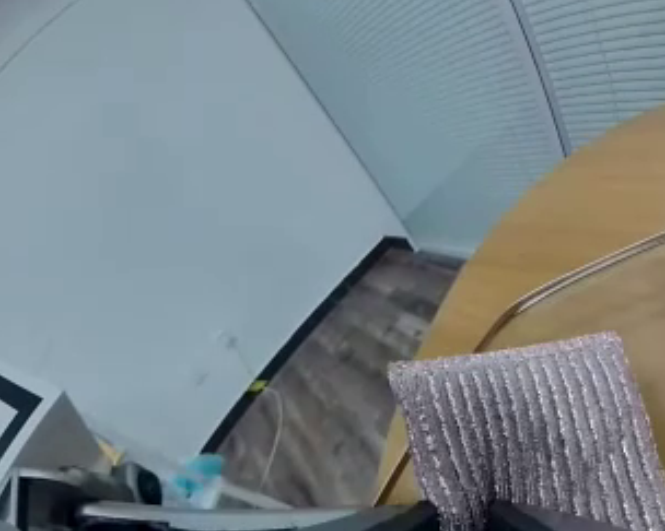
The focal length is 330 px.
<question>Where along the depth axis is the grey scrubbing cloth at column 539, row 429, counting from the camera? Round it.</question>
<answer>0.09 meters</answer>
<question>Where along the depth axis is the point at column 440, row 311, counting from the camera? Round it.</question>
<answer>0.26 meters</answer>
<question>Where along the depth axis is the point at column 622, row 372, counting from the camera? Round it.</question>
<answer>0.08 meters</answer>
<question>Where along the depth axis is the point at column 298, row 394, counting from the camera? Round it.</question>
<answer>1.65 meters</answer>
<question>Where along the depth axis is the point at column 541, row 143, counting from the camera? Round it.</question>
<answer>0.76 meters</answer>
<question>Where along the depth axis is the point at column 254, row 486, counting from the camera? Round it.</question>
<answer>1.40 meters</answer>
